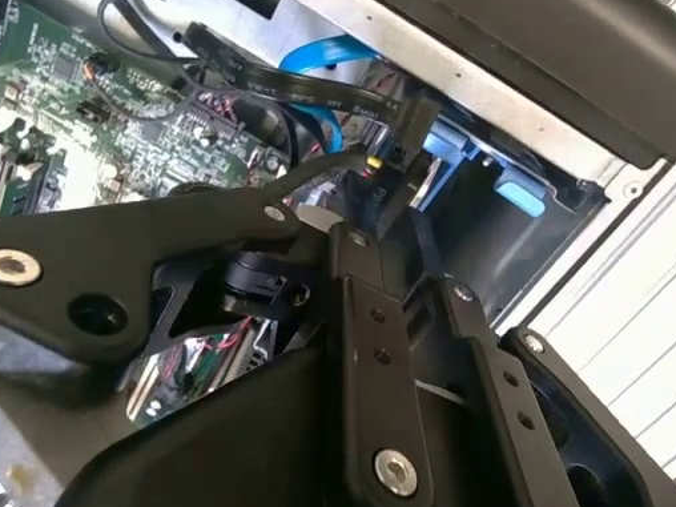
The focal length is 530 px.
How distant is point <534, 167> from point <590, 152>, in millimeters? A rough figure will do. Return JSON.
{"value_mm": 21}

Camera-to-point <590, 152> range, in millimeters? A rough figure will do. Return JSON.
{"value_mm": 146}

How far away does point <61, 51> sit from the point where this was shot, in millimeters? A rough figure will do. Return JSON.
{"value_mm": 305}

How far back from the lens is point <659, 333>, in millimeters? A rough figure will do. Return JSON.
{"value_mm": 349}

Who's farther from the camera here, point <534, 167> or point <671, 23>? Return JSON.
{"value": "point <534, 167>"}

